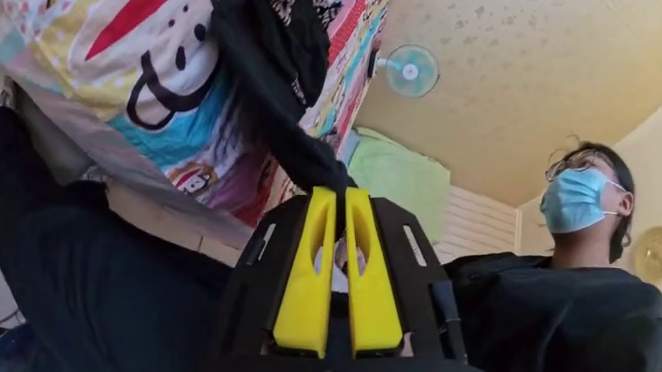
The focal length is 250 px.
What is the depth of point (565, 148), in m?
1.512
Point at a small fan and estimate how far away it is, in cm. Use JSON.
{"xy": [412, 69], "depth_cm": 129.7}
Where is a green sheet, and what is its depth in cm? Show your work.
Location: (380, 165)
Edge pixels: (359, 144), (445, 210)
Size in pixels = √((445 - 359)² + (210 - 144)²) = 108 px
True size ≈ 101.2 cm
Distance = focal length · true size / size in pixels = 250 · 101.2 / 108 = 234.3 cm
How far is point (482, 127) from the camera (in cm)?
178.2
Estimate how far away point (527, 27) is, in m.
0.972
